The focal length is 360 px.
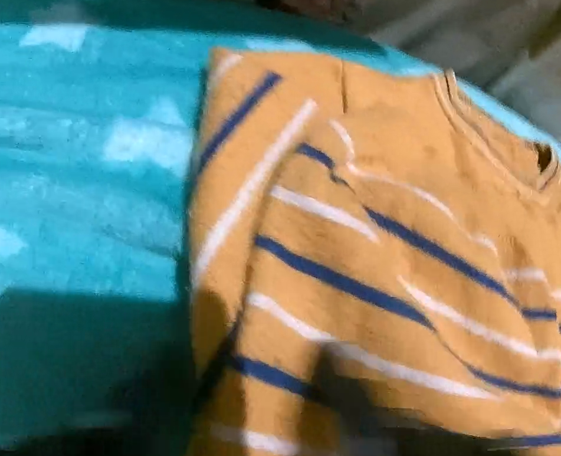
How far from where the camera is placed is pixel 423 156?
0.19 meters

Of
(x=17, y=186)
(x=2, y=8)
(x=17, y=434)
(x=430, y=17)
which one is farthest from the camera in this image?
(x=430, y=17)

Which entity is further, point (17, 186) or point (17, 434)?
point (17, 186)

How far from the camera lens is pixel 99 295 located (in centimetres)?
12.4

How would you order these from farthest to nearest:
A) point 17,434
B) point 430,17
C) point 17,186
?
point 430,17 → point 17,186 → point 17,434

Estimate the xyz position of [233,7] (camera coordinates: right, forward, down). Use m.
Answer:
(-0.028, 0.204, -0.144)

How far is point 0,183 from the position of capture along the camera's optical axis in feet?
0.40

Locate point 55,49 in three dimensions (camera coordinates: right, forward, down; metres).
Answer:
(-0.124, 0.158, -0.105)

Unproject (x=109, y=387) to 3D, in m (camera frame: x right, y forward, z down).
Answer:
(-0.062, 0.112, 0.058)

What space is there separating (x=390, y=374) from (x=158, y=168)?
0.12m

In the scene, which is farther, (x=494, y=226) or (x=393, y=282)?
(x=494, y=226)

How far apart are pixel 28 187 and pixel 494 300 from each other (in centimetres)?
21.9

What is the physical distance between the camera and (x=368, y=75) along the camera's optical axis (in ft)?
0.67

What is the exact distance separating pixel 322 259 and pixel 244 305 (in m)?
0.03

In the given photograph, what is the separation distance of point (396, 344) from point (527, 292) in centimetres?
11.6

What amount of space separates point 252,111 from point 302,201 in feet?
0.17

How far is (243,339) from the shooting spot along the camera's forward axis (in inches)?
4.30

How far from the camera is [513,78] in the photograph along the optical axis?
0.919ft

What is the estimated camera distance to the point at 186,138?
159 mm

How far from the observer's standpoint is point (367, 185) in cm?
16.0

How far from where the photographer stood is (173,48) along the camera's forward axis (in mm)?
183

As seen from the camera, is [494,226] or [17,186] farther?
[494,226]

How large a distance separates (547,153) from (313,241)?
0.28 metres
